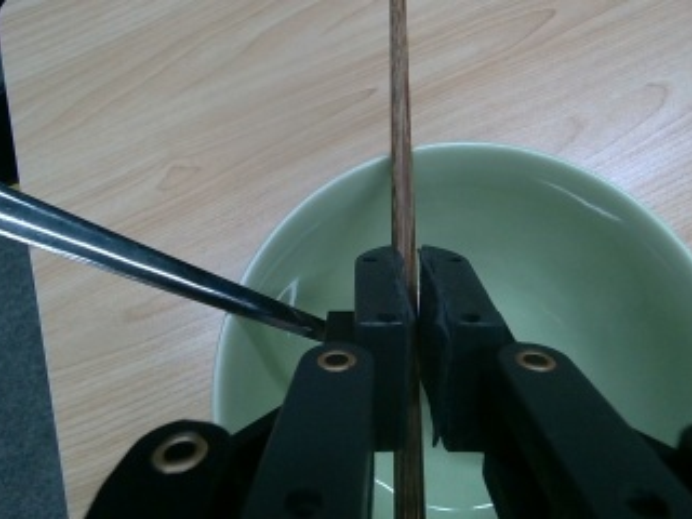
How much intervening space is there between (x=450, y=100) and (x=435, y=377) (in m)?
0.166

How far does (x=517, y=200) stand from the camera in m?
0.134

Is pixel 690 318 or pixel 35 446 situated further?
pixel 35 446

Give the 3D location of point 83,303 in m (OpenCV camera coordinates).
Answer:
(-0.114, 0.019, 0.207)

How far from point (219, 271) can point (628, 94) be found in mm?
198

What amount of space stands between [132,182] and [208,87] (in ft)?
0.203

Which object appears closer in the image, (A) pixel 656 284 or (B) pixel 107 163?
(A) pixel 656 284

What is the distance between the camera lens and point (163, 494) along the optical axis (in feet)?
0.176

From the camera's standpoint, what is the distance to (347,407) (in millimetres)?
64

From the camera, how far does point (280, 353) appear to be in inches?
5.39

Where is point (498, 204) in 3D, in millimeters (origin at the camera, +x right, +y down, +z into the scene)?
(45, -16, 138)

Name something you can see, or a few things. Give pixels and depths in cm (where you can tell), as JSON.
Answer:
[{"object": "chopstick", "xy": [401, 130]}, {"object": "shiny metal utensil", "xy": [96, 247], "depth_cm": 10.4}]

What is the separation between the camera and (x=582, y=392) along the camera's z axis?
0.065m

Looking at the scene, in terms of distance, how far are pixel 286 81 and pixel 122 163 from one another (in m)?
0.090

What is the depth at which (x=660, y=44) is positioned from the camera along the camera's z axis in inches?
8.35

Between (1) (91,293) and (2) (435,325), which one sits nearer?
(2) (435,325)

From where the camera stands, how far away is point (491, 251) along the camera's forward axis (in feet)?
0.505

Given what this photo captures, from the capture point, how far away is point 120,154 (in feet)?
0.769
